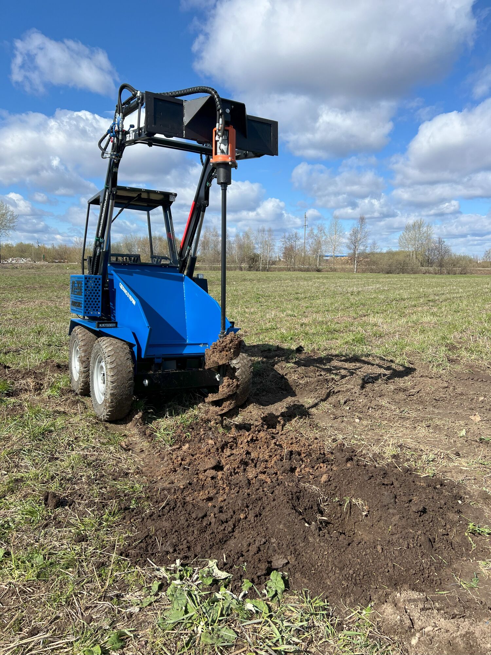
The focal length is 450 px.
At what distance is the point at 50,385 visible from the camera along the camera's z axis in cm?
622

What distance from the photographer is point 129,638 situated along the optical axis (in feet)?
7.41

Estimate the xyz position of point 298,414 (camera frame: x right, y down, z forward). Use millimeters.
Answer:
(623, 1031, 5355)

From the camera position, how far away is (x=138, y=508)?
131 inches

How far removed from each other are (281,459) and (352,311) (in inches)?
415

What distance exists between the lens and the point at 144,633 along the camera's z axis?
2289mm

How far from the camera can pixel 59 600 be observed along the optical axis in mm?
2480

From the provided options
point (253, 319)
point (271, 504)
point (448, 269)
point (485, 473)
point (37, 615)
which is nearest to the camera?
point (37, 615)

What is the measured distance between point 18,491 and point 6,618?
132 cm

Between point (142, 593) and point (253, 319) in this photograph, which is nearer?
point (142, 593)

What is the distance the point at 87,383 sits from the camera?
5828 mm

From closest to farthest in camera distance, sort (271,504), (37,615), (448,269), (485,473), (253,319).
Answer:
(37,615) < (271,504) < (485,473) < (253,319) < (448,269)

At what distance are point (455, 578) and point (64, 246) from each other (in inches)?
2998

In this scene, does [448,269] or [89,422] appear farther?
[448,269]

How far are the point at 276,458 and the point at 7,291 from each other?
71.1 ft

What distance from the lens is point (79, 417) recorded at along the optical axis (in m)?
5.07

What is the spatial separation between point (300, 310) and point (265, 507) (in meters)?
11.4

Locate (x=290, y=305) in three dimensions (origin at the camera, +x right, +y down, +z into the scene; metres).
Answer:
(1.65, -0.81, 16.39)

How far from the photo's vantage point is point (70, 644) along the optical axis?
7.30 feet

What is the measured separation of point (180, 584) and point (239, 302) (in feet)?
50.4

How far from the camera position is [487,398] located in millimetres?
5828

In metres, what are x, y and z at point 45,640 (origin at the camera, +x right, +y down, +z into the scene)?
(-1.00, 1.56, 2.25)

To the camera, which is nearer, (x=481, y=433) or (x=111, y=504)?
(x=111, y=504)
